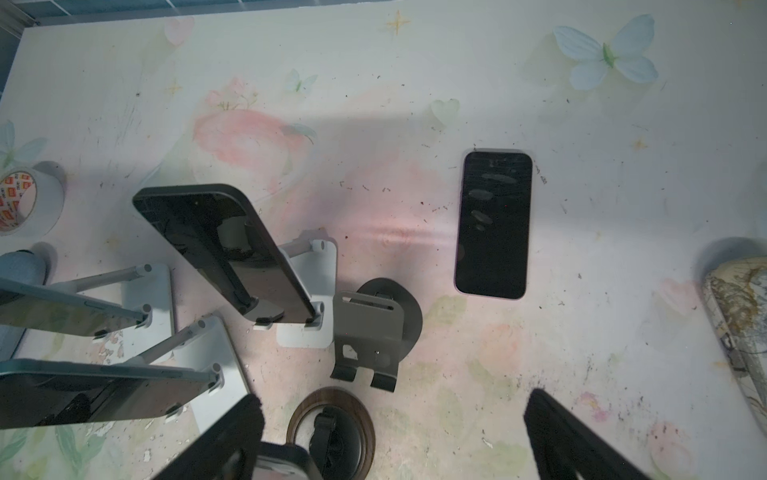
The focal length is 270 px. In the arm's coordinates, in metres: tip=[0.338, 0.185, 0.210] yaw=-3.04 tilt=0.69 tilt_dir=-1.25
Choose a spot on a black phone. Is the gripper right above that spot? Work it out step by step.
Black phone: pixel (493, 222)
Spot straight below the gripper: (419, 342)
Gap right in the picture ≈ 0.082 m
Gap up in the picture ≈ 0.115 m
Picture right, in the arm's axes = (cos(yaw), sin(yaw)) = (cos(-3.04), sin(-3.04)) = (-0.995, -0.101)
Picture up, in the arm's axes = (-sin(yaw), cos(yaw)) = (0.101, -0.995)
Move = gap right · picture right + gap up · picture up = 0.082 · (-0.995, -0.101) + 0.115 · (0.101, -0.995) = (-0.070, -0.123) m
New position = tip + move = (0.338, 0.185) + (-0.070, -0.123) = (0.268, 0.062) m
Length of the move = √((-0.070)² + (-0.123)²) = 0.142 m
Lined up (within 0.02 m)? 0.142 ≥ 0.02, so no
